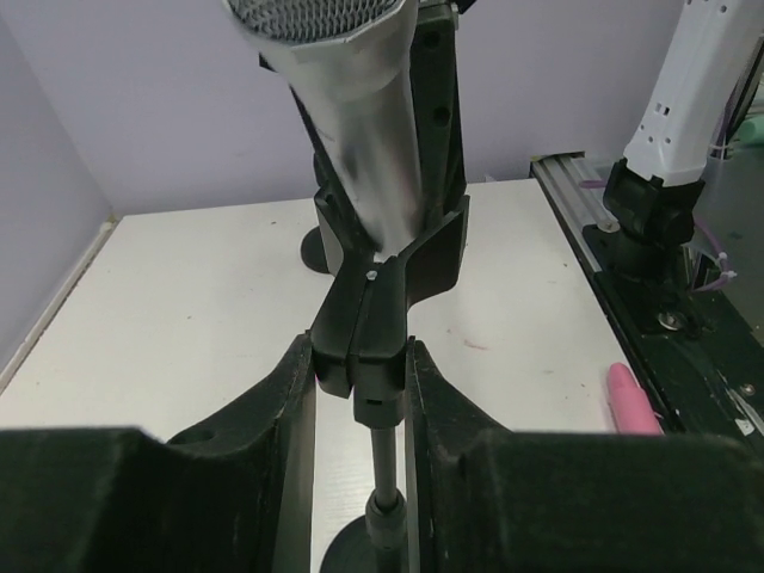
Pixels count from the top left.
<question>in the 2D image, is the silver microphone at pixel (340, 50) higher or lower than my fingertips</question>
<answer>The silver microphone at pixel (340, 50) is higher in the 2D image.</answer>
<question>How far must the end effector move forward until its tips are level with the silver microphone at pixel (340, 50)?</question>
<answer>In the gripper's forward direction, the gap from the tips to the silver microphone at pixel (340, 50) measures 3 cm.</answer>
